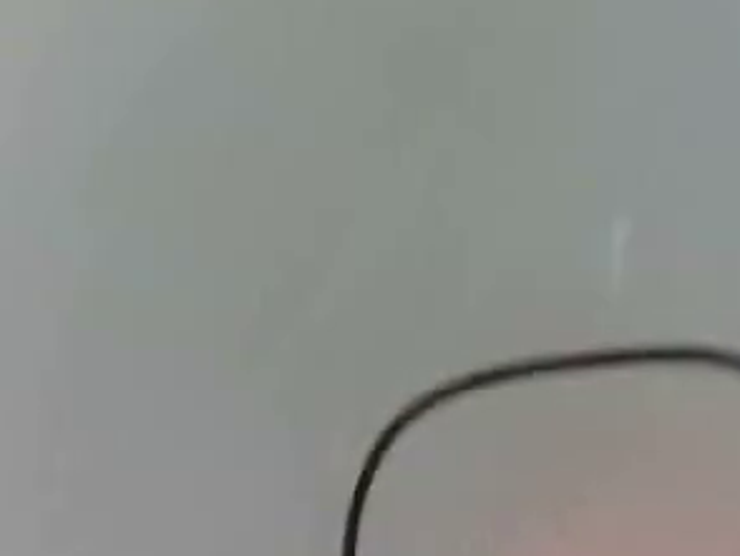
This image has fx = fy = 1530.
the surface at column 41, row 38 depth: 232 millimetres
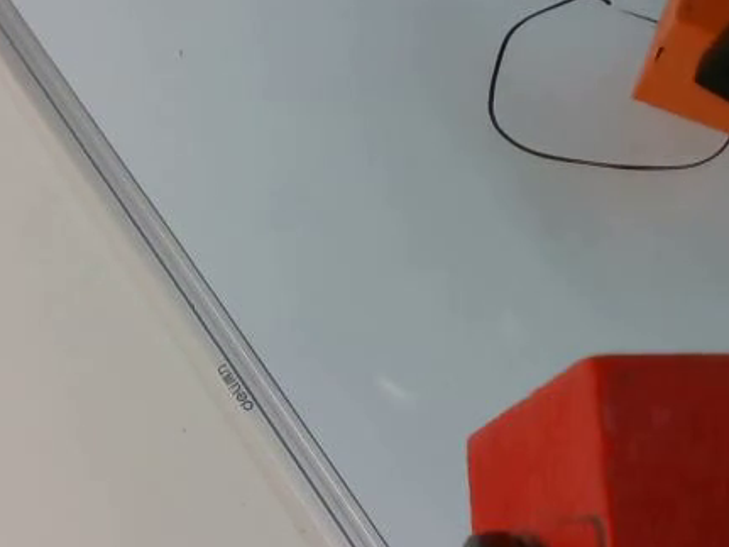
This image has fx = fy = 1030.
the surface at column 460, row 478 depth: 380 millimetres
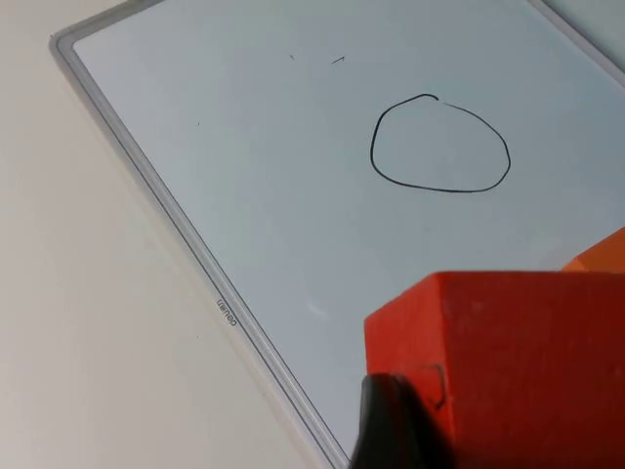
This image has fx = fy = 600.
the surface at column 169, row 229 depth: 434 millimetres
